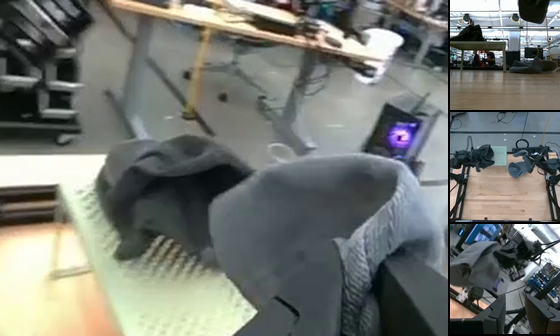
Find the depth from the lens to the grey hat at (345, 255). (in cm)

9 centimetres

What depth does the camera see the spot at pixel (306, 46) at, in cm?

271 centimetres

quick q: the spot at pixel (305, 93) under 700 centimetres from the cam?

yep

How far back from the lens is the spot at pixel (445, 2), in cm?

544 centimetres

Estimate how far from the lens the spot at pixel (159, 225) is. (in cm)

49 centimetres

